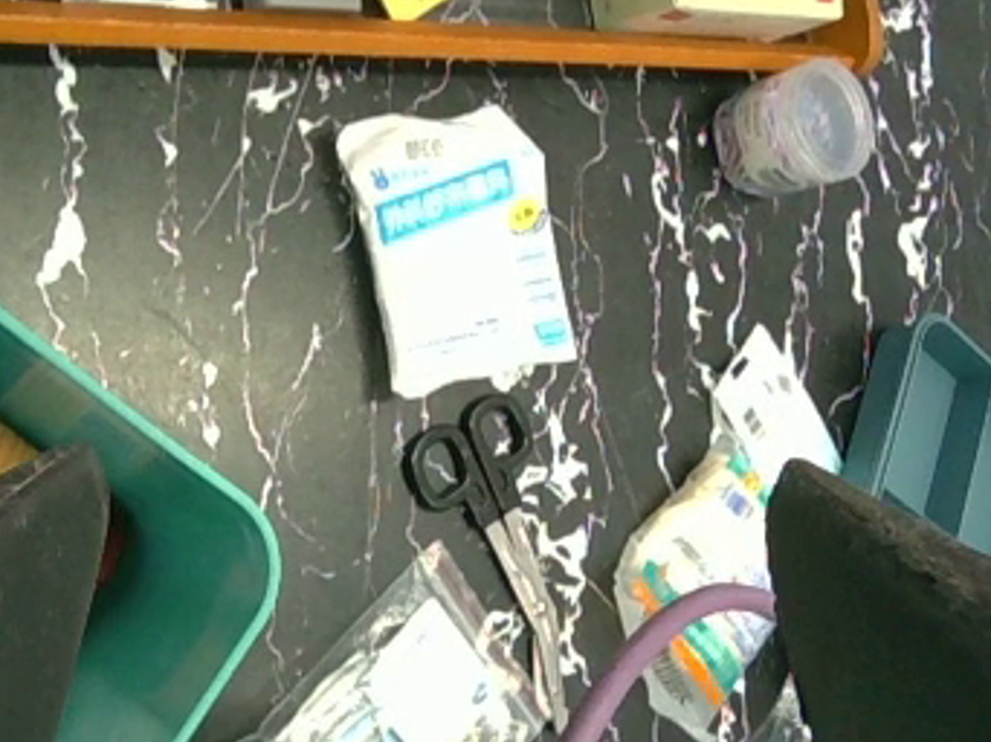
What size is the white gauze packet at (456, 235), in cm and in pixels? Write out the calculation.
Real size ≈ 10.7 cm
Opposite edges: (433, 120), (486, 379)
Size in pixels = √((486 − 433)² + (379 − 120)²) = 264 px
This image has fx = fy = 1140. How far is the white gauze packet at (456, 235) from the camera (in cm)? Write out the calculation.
Depth = focal length × real size ÷ size in pixels = 1140 × 10.7 ÷ 264 = 46.2 cm
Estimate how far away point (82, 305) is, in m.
0.393
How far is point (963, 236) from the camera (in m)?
0.685
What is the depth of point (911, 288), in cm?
65.2
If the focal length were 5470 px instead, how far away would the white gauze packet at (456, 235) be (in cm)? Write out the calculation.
Depth = focal length × real size ÷ size in pixels = 5470 × 10.7 ÷ 264 = 221.7 cm
